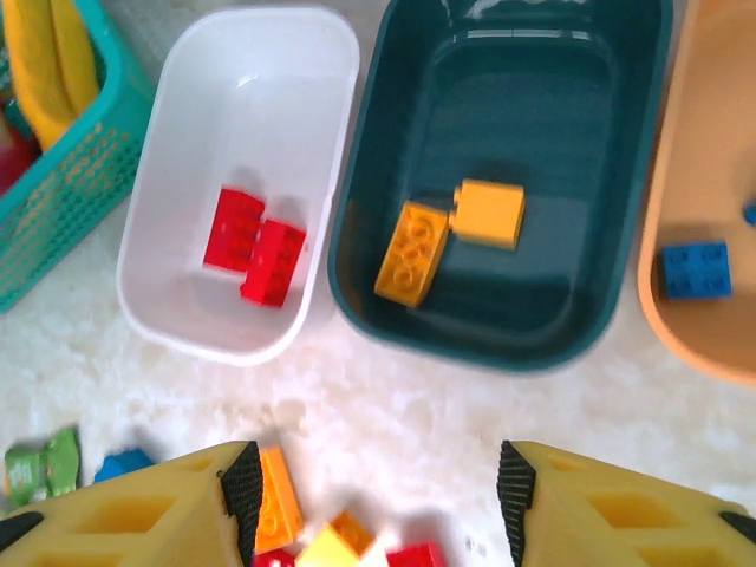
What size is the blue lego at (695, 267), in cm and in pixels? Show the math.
True size ≈ 3.1 cm
Opposite edges: (694, 244), (698, 298)
Size in pixels = sqrt((698 - 694)^2 + (298 - 244)^2) = 54 px
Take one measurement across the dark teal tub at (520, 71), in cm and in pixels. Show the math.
True size ≈ 16.6 cm
Opposite edges: (352, 140), (642, 196)
Size in pixels = sqrt((642 - 352)^2 + (196 - 140)^2) = 295 px
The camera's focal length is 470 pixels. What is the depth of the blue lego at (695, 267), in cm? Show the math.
Depth = focal length * true size / size in pixels = 470 * 3.1 / 54 = 27.0 cm
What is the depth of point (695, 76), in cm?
28.6
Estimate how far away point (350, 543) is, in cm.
30.4
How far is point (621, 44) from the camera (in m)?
0.29
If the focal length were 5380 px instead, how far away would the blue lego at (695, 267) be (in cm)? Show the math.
Depth = focal length * true size / size in pixels = 5380 * 3.1 / 54 = 308.9 cm
